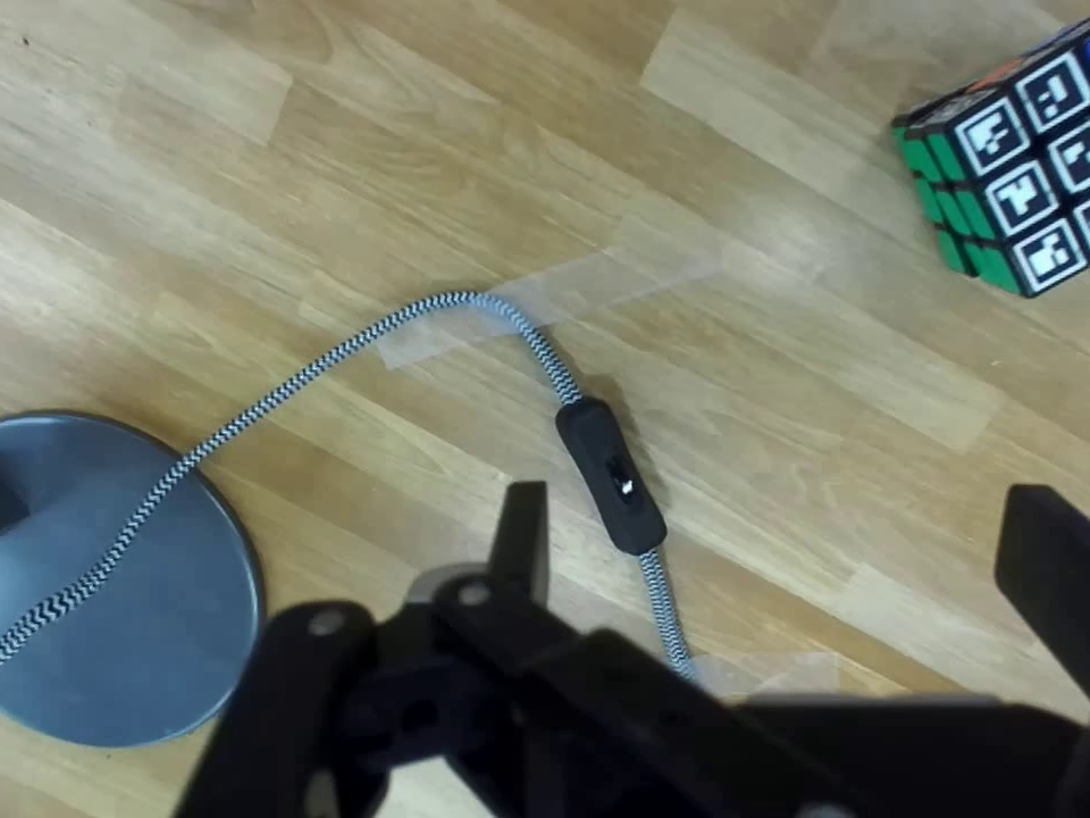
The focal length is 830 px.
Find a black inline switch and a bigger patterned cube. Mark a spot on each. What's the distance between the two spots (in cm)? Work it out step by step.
Black inline switch: at (589, 427), depth: about 28.6 cm
Bigger patterned cube: at (1058, 163), depth: about 21.8 cm
Difference in the image plane: about 14.4 cm
Depth difference = 28.6 - 21.8 = 6.8 cm
Distance = sqrt(difference in the image plane^2 + depth difference^2) = sqrt(14.4^2 + 6.8^2) = 15.9 cm
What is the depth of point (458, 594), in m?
0.114
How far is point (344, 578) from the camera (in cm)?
32.3
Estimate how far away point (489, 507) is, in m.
0.312
